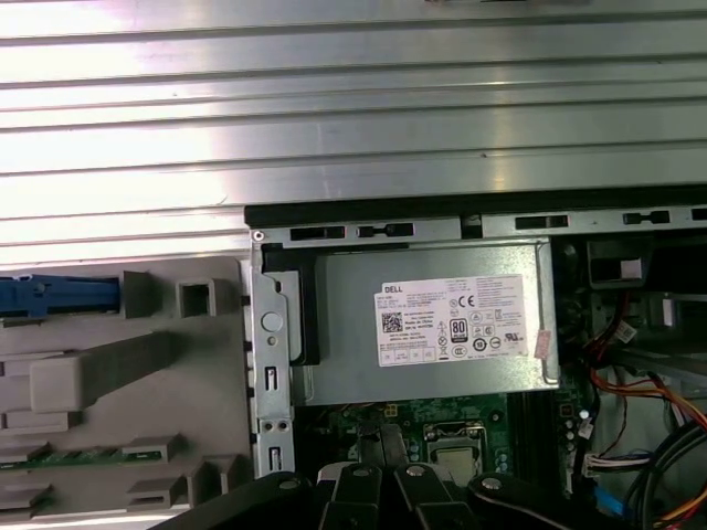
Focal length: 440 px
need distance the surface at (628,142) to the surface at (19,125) I get 54.3 centimetres.
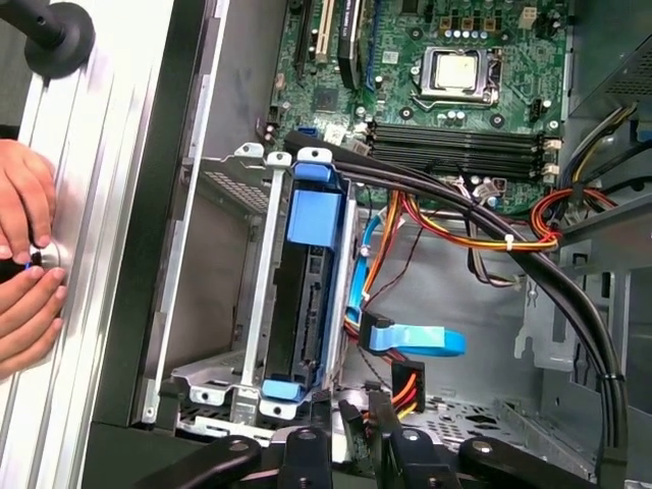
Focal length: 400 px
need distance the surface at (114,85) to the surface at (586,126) I get 44.7 centimetres.
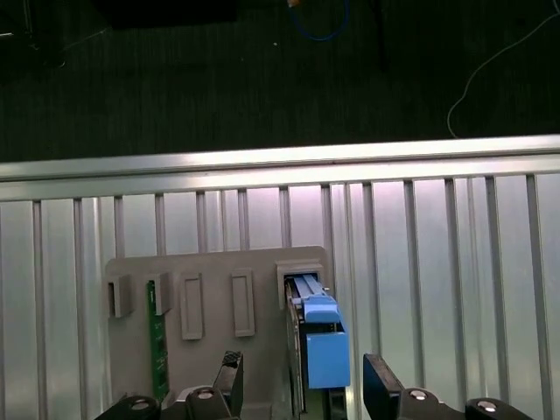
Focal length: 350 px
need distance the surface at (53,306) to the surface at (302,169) I get 26.7 centimetres.
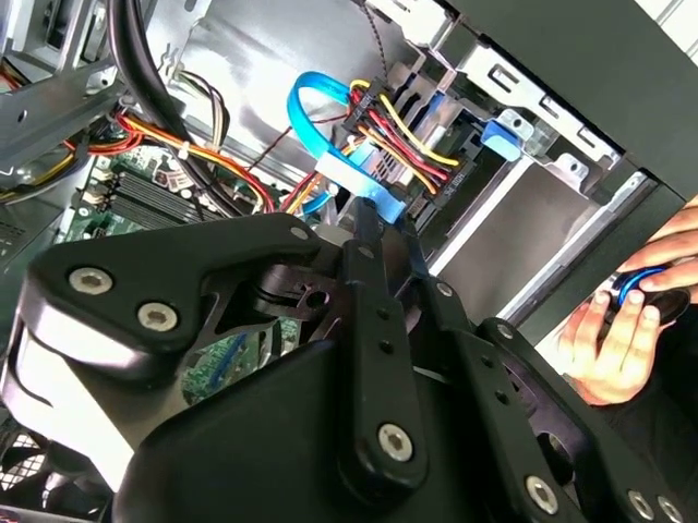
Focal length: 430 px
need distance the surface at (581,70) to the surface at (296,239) I get 12.4 centimetres.
